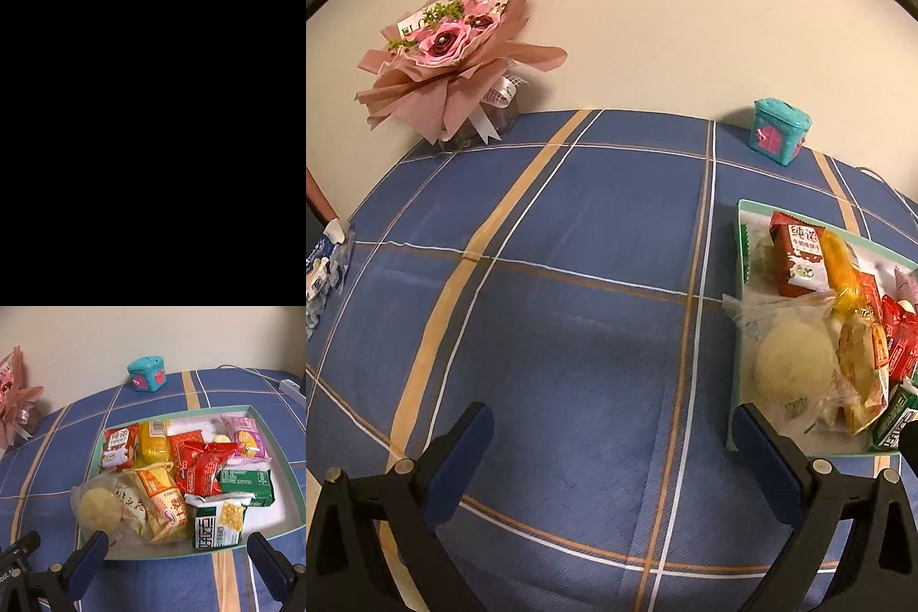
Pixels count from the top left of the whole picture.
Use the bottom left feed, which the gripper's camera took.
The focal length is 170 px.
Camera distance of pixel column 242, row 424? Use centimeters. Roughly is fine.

22 cm

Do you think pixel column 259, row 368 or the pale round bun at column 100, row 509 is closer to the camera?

The pale round bun at column 100, row 509

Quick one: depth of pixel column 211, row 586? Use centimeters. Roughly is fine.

14 cm

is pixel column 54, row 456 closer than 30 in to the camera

Yes

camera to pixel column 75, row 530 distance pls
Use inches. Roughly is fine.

9 in

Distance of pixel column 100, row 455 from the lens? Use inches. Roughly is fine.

11 in

